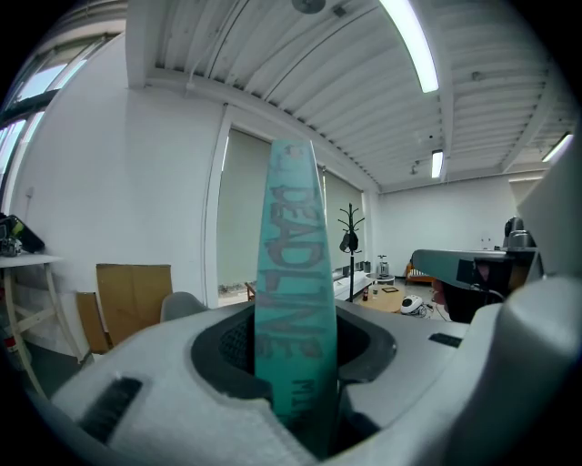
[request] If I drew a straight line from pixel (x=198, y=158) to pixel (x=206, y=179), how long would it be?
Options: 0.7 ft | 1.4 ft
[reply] 0.7 ft
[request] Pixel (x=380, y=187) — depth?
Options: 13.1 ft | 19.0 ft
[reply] 13.1 ft
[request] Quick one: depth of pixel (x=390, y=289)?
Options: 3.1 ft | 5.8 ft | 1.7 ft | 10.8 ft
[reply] 5.8 ft
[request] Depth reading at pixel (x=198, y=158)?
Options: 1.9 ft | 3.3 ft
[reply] 3.3 ft
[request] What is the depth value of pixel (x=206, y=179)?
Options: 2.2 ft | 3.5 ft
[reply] 3.5 ft
